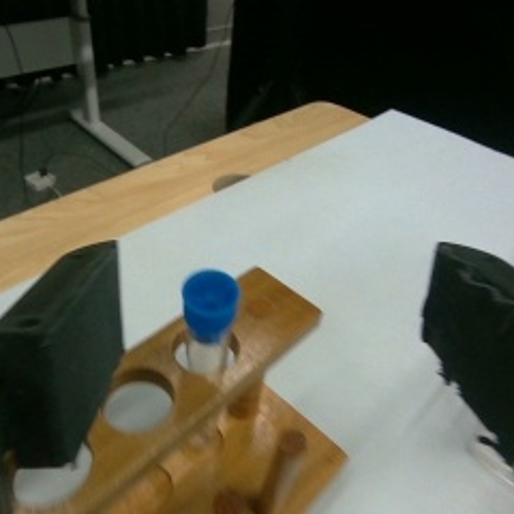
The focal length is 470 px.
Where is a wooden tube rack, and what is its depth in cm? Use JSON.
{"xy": [217, 448], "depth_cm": 20.7}
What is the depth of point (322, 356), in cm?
27.0
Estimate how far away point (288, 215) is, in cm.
37.6
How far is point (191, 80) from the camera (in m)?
2.266
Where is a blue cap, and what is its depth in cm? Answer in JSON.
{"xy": [210, 292], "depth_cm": 13.3}
